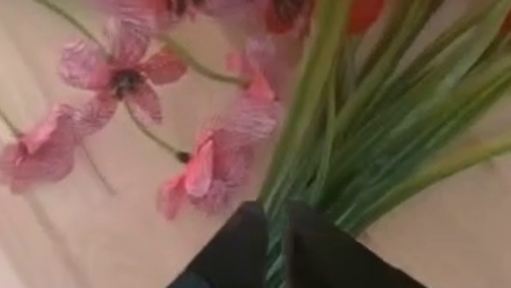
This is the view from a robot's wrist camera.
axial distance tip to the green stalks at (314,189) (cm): 5
